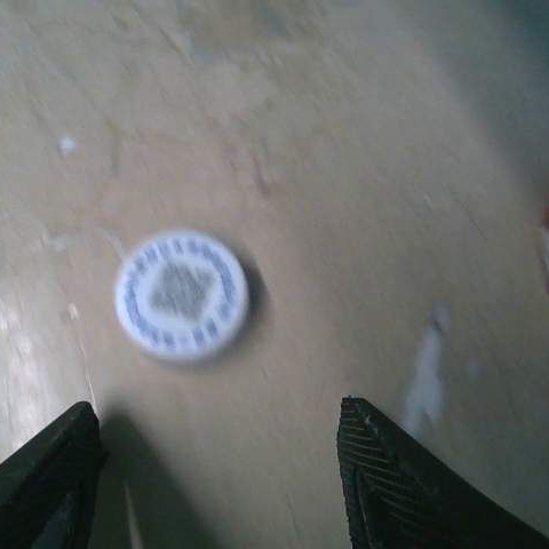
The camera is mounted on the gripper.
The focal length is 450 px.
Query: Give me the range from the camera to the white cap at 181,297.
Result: 10.1 cm
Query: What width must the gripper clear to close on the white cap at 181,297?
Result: 2.9 cm
